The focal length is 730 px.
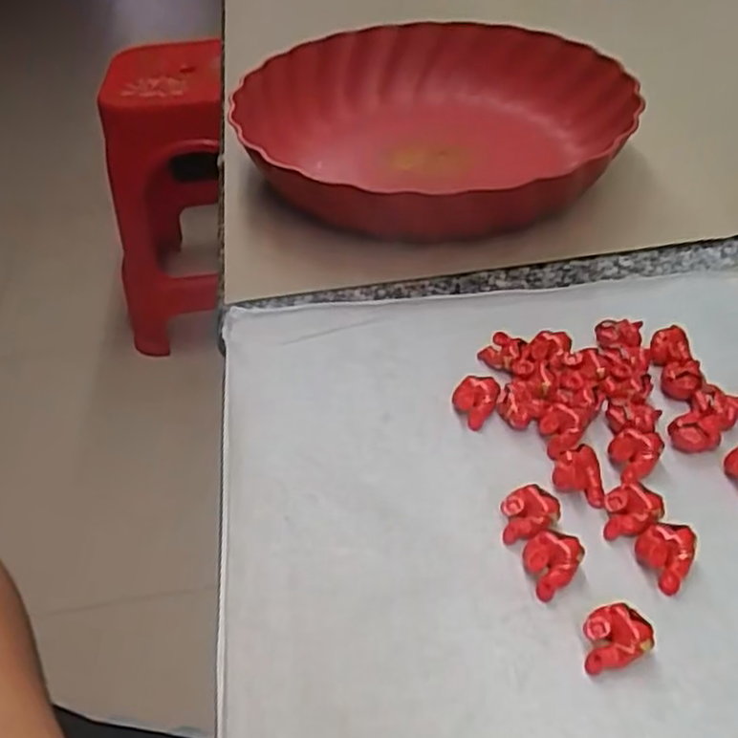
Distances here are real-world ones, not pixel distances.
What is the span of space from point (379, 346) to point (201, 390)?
1291 mm

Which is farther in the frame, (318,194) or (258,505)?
(318,194)

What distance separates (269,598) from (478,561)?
7.6 centimetres

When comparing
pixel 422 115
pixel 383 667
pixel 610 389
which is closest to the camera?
pixel 383 667

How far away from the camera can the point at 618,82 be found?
458mm

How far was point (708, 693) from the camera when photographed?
0.739 ft

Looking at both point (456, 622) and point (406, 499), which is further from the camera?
point (406, 499)

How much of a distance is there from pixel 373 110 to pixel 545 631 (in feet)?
1.316

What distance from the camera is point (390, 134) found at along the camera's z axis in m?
0.537

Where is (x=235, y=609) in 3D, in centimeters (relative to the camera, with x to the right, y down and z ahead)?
(-4.6, 8.3, 25.2)

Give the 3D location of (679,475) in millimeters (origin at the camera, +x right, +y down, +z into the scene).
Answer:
(124, 43, 291)

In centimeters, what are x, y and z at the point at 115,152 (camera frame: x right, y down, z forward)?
(-45.2, -38.6, 129.7)

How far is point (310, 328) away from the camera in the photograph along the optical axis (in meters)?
0.364

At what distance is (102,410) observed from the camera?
1741 millimetres

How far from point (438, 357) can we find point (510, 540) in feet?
0.336

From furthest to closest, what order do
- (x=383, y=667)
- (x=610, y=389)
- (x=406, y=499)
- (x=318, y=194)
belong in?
(x=318, y=194) → (x=610, y=389) → (x=406, y=499) → (x=383, y=667)

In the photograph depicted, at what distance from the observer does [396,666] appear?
23.7 centimetres

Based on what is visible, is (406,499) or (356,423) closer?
(406,499)

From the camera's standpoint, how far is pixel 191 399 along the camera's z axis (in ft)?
5.271

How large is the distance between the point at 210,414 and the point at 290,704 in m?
1.425

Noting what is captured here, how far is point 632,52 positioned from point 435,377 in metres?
0.744

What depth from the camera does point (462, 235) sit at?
1.344ft

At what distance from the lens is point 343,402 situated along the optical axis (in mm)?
327
